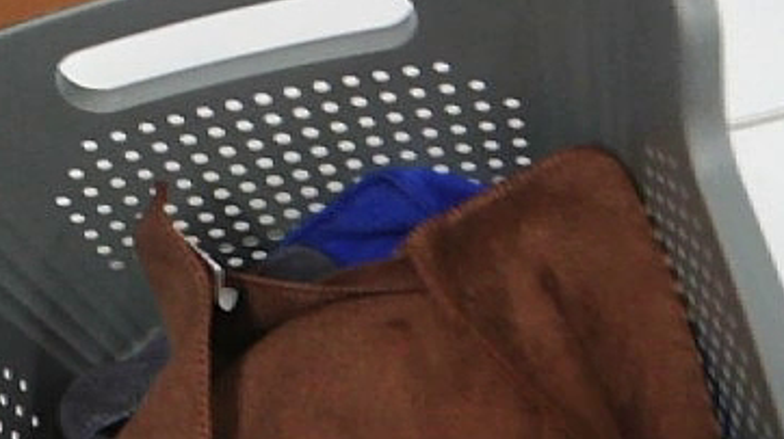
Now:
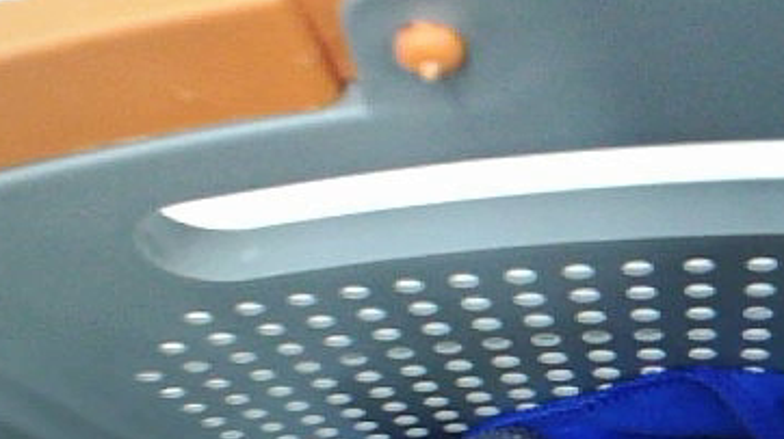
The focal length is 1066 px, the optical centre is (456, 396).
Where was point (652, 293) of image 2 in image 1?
[336, 107]
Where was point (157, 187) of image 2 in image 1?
[64, 40]
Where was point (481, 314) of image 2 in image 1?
[250, 135]
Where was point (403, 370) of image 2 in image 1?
[215, 193]
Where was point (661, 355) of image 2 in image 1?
[360, 165]
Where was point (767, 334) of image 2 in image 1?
[407, 135]
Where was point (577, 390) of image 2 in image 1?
[323, 205]
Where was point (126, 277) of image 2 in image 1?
[51, 114]
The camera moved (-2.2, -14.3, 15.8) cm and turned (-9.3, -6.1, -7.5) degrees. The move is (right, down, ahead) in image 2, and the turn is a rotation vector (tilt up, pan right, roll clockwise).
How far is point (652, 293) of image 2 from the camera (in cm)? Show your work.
Same point in image 1: (336, 107)
Lens distortion: small
With the camera's turn undone = (336, 107) rotated by (9.3, 6.1, 7.5) degrees = (499, -94)
Shift in y = -94 − 293 = -387 px
Pixels from centre = -94 − 396 = -490 px
Depth = (focal length × move down − pixels from centre × move ahead) / shift = (1066 × (-14.3) − (-490) × 15.8) / (-387) = (-15243.8 − (-7742)) / (-387) = -7501.8 / (-387) = 19.4 cm
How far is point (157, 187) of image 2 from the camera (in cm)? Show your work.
Same point in image 1: (64, 40)
Lens distortion: small
With the camera's turn undone = (64, 40) rotated by (9.3, 6.1, 7.5) degrees = (227, -194)
Shift in y = -194 − 187 = -381 px
Pixels from centre = -194 − 396 = -590 px
Depth = (focal length × move down − pixels from centre × move ahead) / shift = (1066 × (-14.3) − (-590) × 15.8) / (-381) = (-15243.8 − (-9322)) / (-381) = -5921.8 / (-381) = 15.5 cm
